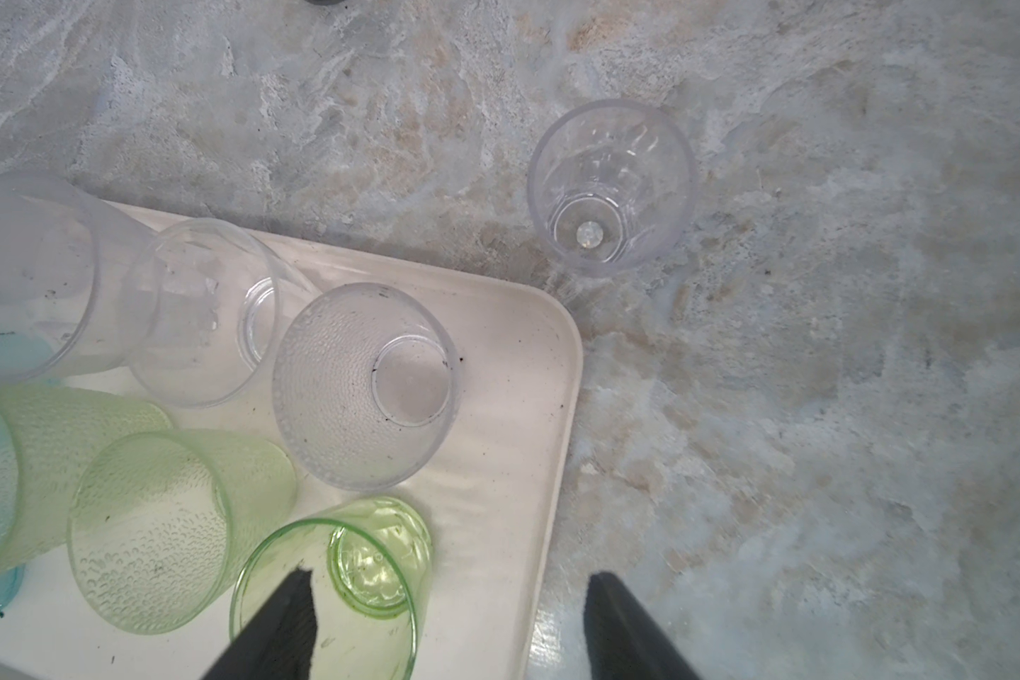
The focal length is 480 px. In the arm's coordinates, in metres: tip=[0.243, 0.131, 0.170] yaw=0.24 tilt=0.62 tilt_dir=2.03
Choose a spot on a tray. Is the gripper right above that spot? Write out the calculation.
Tray: pixel (92, 676)
Where the gripper would land: (493, 472)
Offset right in the image ~ -0.231 m
Offset up in the image ~ -0.111 m
Image right, in the arm's axes = (cos(yaw), sin(yaw)) = (cos(0.24), sin(0.24)) = (0.971, 0.238)
Image up, in the arm's axes = (-sin(yaw), cos(yaw)) = (-0.238, 0.971)
Move = offset right * image right + offset up * image up = -0.231 * (0.971, 0.238) + (-0.111) * (-0.238, 0.971) = (-0.198, -0.163) m
Target = tip + move = (0.243, 0.131) + (-0.198, -0.163) = (0.045, -0.032) m
Length of the move = sqrt((-0.198)**2 + (-0.163)**2) = 0.256 m
Lined up (within 0.02 m)? 0.256 >= 0.02, so no
